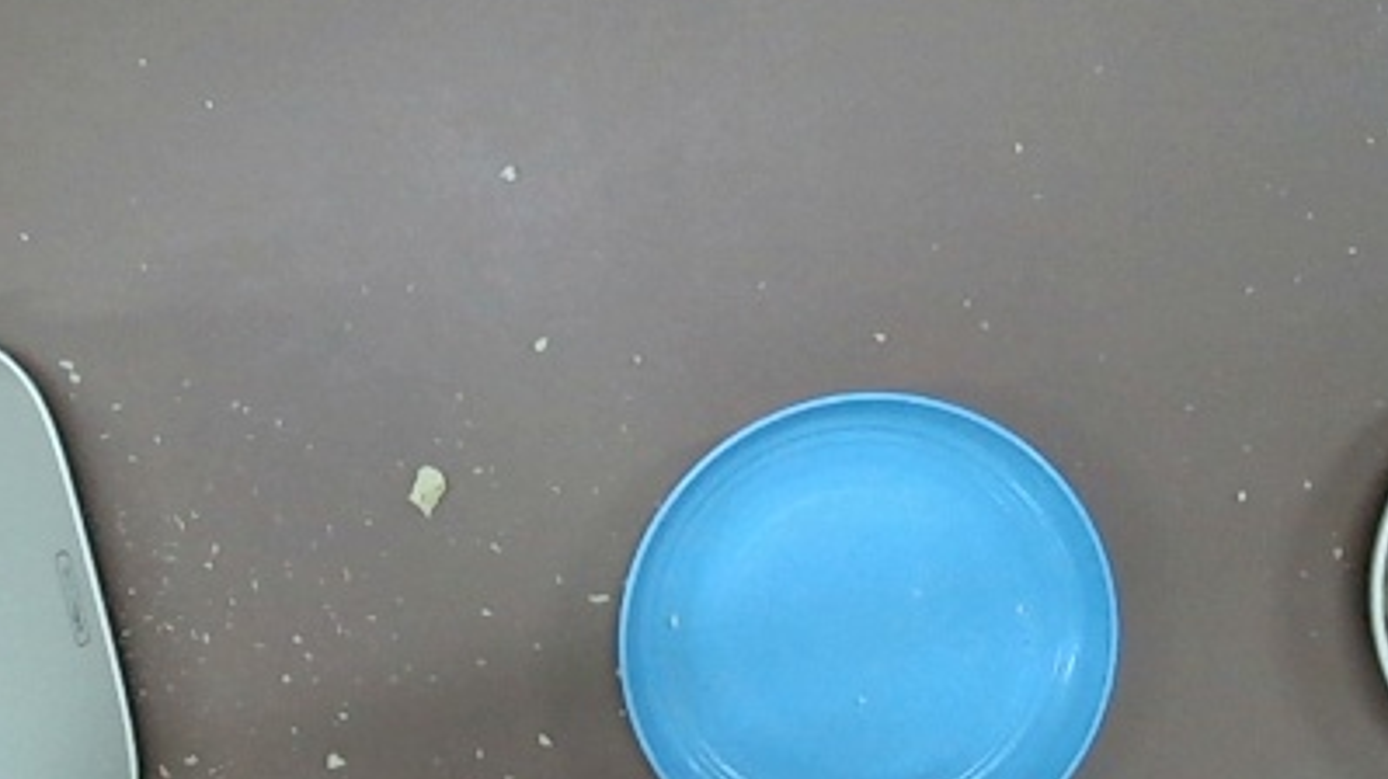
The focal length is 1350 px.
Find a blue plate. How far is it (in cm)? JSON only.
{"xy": [867, 599], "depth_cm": 55.2}
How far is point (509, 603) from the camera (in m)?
0.561
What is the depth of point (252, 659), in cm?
56.7
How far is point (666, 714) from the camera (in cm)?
55.2
